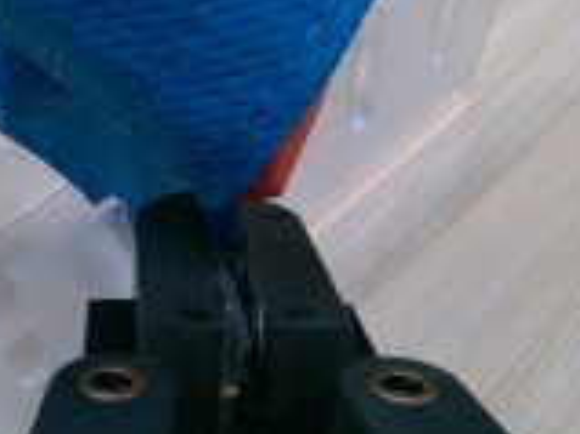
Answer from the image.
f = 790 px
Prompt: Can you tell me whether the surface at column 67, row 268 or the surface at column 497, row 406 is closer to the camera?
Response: The surface at column 67, row 268.

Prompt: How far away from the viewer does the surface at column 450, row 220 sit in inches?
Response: 9.9 in.

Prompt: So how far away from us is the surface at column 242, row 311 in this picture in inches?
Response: 3.6 in.

